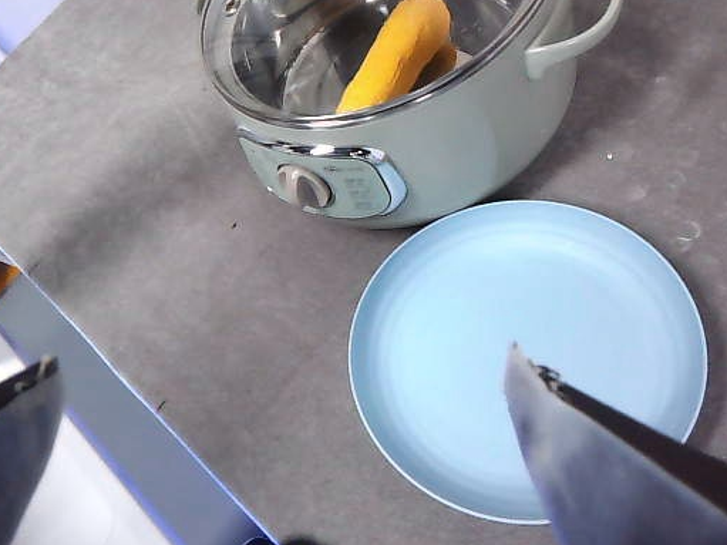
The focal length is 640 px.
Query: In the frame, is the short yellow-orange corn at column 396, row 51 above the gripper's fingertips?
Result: yes
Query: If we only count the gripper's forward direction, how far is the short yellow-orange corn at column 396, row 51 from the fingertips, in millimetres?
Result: 359 mm
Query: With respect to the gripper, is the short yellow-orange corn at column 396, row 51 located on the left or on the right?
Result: right
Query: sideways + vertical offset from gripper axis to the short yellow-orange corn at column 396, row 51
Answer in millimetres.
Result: right by 76 mm and up by 40 mm
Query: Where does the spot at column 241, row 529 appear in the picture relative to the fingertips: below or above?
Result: below
